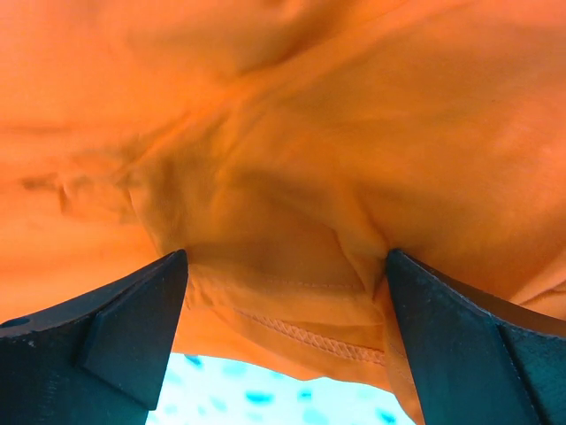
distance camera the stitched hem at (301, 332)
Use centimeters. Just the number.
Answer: 15.7
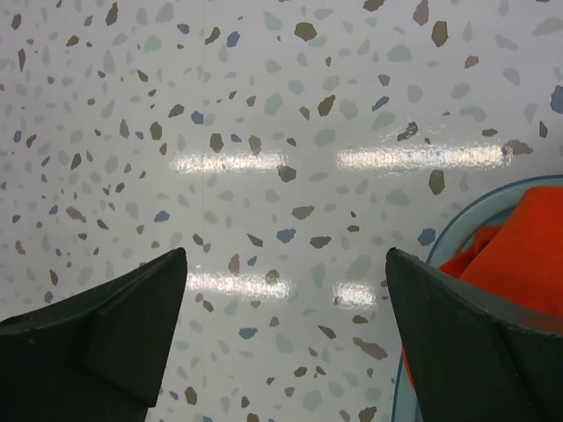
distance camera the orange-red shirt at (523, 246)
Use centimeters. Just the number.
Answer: 17.2
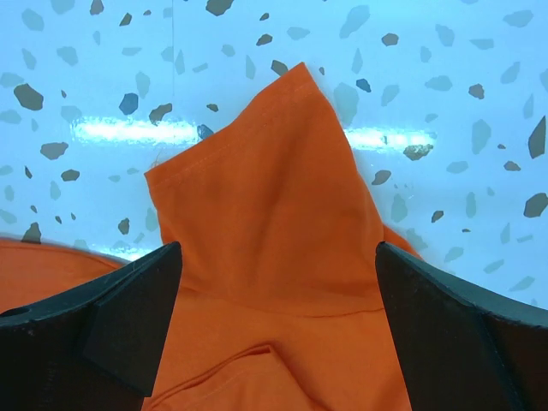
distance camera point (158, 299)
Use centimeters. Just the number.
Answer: 12.2
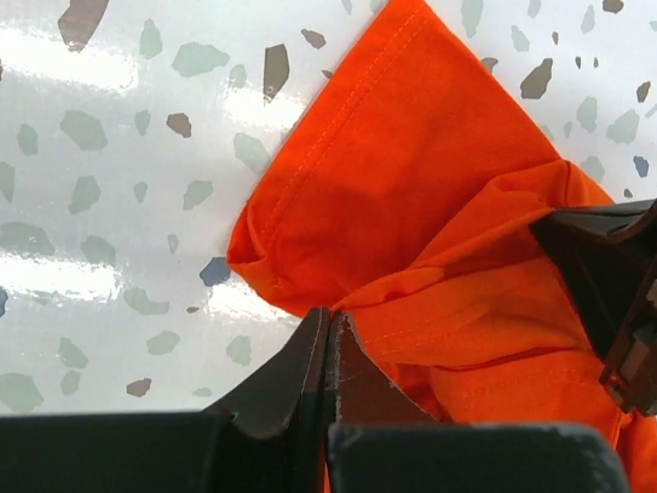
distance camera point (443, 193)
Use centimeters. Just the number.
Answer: 23.3
